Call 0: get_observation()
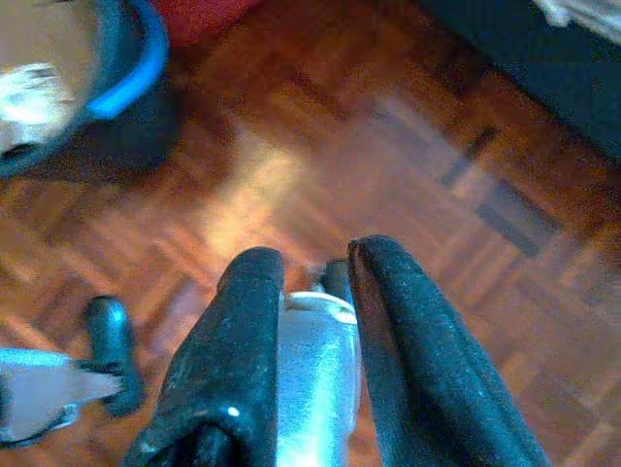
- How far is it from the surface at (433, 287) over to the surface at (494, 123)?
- ~64.5 centimeters
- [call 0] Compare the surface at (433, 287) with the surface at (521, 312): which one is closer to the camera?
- the surface at (433, 287)
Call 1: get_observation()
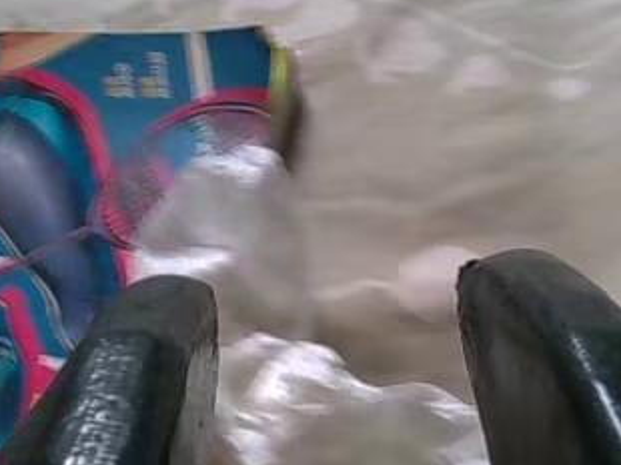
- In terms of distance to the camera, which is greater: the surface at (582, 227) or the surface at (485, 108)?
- the surface at (485, 108)
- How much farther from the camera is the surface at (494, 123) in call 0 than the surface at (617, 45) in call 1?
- 42.6 centimeters
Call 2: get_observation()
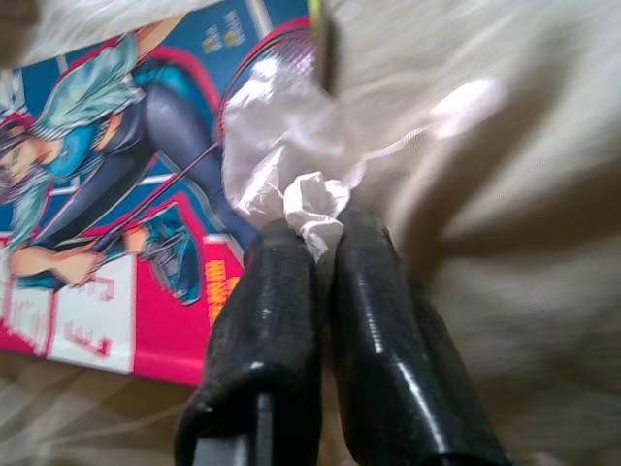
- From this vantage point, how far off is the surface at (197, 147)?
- ~13.3 centimeters
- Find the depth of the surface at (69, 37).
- ~20.5 centimeters
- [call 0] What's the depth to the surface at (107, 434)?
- ~63.3 centimeters
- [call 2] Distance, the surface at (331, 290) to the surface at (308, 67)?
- ~7.6 centimeters
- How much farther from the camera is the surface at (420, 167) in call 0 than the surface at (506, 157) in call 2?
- 52.7 centimeters
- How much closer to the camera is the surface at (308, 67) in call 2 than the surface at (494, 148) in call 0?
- 50.3 centimeters
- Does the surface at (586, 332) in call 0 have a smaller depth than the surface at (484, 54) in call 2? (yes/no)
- no
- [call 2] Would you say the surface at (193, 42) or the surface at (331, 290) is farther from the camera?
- the surface at (193, 42)
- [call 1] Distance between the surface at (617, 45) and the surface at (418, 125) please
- ~5.3 centimeters
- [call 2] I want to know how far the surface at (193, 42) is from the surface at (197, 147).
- ~4.7 centimeters
